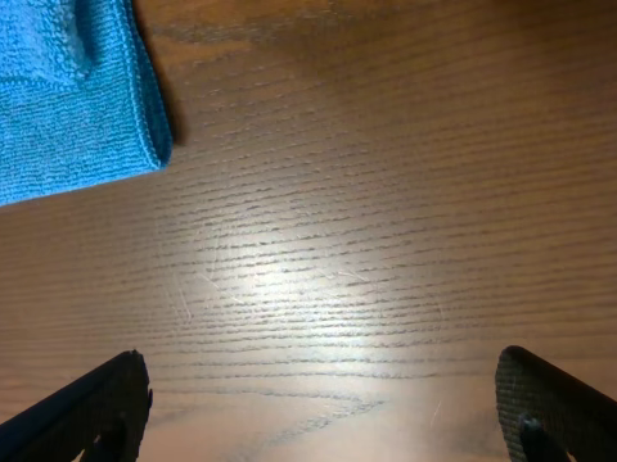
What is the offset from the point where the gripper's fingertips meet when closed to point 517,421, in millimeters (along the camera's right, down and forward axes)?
(42, 5, -10)

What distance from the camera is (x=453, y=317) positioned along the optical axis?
19.3 centimetres

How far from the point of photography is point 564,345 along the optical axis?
190 millimetres

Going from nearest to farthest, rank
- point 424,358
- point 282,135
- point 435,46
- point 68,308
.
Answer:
point 435,46, point 282,135, point 424,358, point 68,308

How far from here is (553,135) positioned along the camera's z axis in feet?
0.513

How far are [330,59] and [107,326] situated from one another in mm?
179

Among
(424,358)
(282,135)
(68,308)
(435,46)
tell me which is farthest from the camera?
(68,308)

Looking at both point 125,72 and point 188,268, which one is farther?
point 188,268

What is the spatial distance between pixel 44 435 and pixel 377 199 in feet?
0.460

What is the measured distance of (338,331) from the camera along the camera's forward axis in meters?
0.205

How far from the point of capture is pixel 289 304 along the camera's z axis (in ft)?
0.667

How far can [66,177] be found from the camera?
0.173 m

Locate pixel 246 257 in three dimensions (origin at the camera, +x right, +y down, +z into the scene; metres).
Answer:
(-0.029, 0.012, 0.197)

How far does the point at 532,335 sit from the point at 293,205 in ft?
0.410

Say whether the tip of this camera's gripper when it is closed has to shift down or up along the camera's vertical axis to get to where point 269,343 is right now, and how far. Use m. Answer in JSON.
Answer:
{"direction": "down", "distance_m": 0.023}

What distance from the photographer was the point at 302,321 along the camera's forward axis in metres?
0.206

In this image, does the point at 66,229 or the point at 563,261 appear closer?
the point at 563,261

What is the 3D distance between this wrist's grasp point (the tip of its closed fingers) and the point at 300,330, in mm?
114

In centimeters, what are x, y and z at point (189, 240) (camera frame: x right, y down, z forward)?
(-5.6, 0.5, 19.8)

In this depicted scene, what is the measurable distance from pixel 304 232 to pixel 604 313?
138 mm

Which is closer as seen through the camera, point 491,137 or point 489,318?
point 491,137

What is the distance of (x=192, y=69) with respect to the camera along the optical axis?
0.548ft

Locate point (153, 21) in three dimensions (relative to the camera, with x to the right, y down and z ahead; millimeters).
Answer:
(-60, -82, 162)

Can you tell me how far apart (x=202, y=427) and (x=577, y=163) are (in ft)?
0.773

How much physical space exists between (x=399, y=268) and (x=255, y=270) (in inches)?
2.64

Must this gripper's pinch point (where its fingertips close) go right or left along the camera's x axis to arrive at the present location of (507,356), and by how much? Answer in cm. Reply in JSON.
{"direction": "right", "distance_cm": 4.2}

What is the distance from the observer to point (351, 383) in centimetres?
21.6
